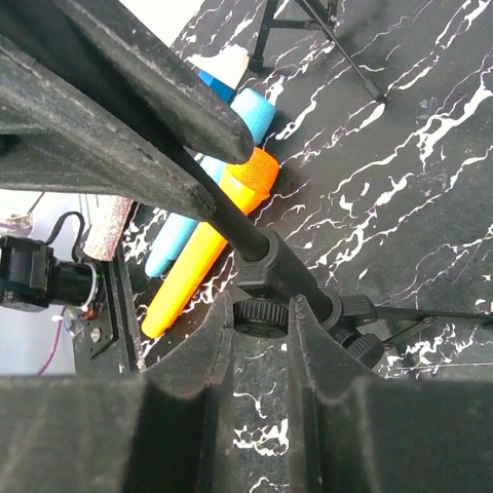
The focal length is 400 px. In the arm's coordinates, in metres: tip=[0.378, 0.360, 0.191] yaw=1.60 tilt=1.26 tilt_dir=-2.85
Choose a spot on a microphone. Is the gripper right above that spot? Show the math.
Microphone: at (247, 184)
Where the gripper would land: (265, 304)
Offset right in the picture: about -0.127 m
Offset up in the picture: about 0.139 m
Picture right, in the arm's axes = (cos(yaw), sin(yaw)) = (cos(1.60), sin(1.60)) = (-0.029, 1.000)
Picture up, in the arm's axes = (-sin(yaw), cos(yaw)) = (-1.000, -0.029)
Move = offset right * picture right + offset up * picture up = -0.127 * (-0.029, 1.000) + 0.139 * (-1.000, -0.029) = (-0.135, -0.131) m
Goal = tip + move = (0.378, 0.360) + (-0.135, -0.131) = (0.243, 0.229) m
Distance to move = sqrt((-0.135)^2 + (-0.131)^2) = 0.188 m
Lined up (within 0.02 m)? 0.188 >= 0.02, so no
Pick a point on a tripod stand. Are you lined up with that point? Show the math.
Tripod stand: at (315, 23)
Where the gripper would land: (265, 304)
Offset right in the picture: about -0.057 m (as if seen from straight overhead; perspective puts the point's pixel right of the landing spot)
Offset up in the picture: about 0.290 m
Picture right, in the arm's axes = (cos(yaw), sin(yaw)) = (cos(1.60), sin(1.60)) = (-0.029, 1.000)
Picture up, in the arm's axes = (-sin(yaw), cos(yaw)) = (-1.000, -0.029)
Move = offset right * picture right + offset up * picture up = -0.057 * (-0.029, 1.000) + 0.290 * (-1.000, -0.029) = (-0.288, -0.065) m
Goal = tip + move = (0.378, 0.360) + (-0.288, -0.065) = (0.090, 0.295) m
Distance to move = sqrt((-0.288)^2 + (-0.065)^2) = 0.295 m
Lined up (within 0.02 m)? 0.295 >= 0.02, so no
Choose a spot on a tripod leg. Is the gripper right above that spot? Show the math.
Tripod leg: at (256, 62)
Where the gripper would land: (265, 304)
Offset right in the picture: about -0.138 m
Offset up in the picture: about 0.298 m
Picture right, in the arm's axes = (cos(yaw), sin(yaw)) = (cos(1.60), sin(1.60)) = (-0.029, 1.000)
Picture up, in the arm's axes = (-sin(yaw), cos(yaw)) = (-1.000, -0.029)
Move = offset right * picture right + offset up * picture up = -0.138 * (-0.029, 1.000) + 0.298 * (-1.000, -0.029) = (-0.294, -0.147) m
Goal = tip + move = (0.378, 0.360) + (-0.294, -0.147) = (0.084, 0.213) m
Distance to move = sqrt((-0.294)^2 + (-0.147)^2) = 0.329 m
Lined up (within 0.02 m)? 0.329 >= 0.02, so no
